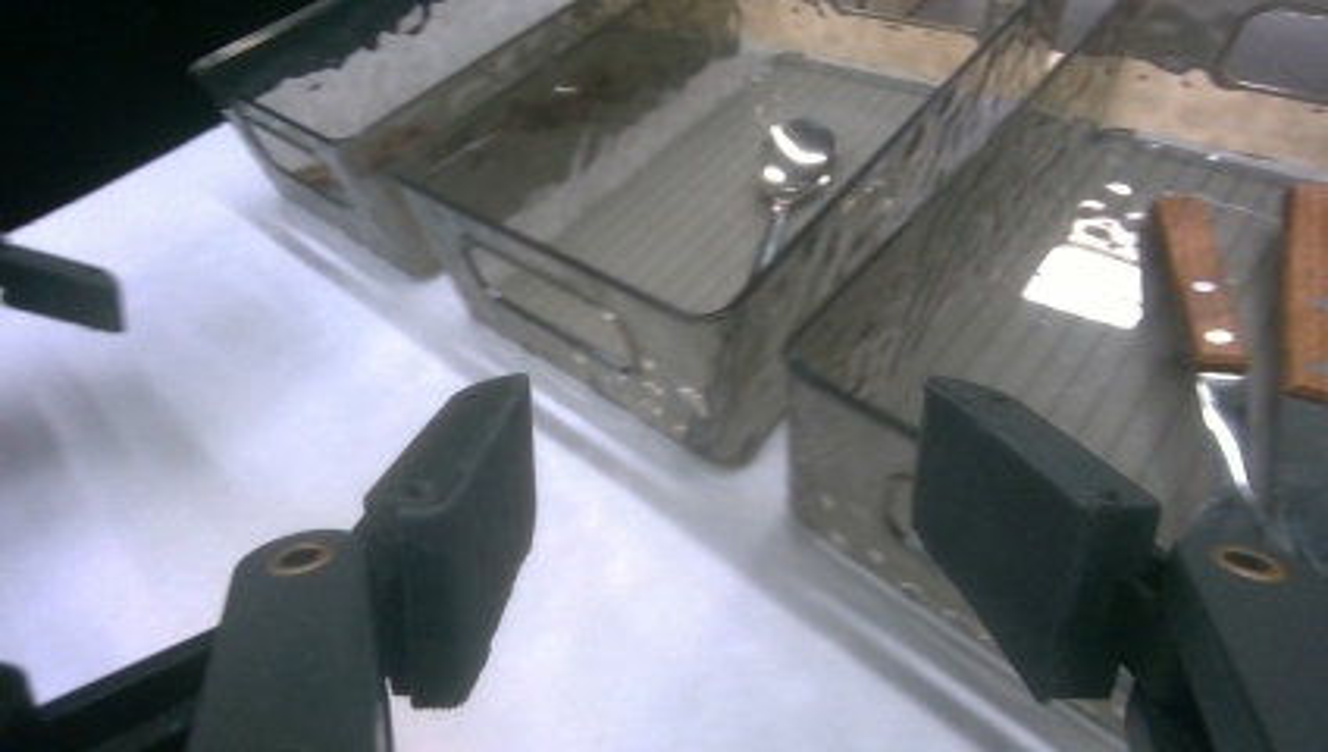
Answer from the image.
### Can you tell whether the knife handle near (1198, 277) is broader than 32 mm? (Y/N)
N

